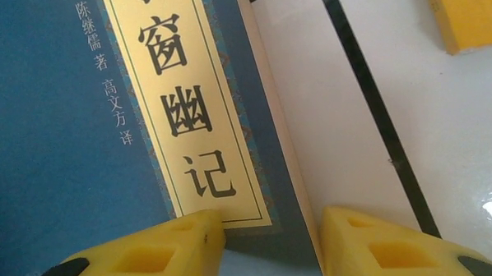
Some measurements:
Which side should I shove the blue cover at pixel (77, 190) from, right or left, so it slides out of the frame across the more distant side edge?
Left.
If this photo were rotated 90 degrees clockwise, would the blue cover at pixel (77, 190) end up nearer the bottom or top?
Top.
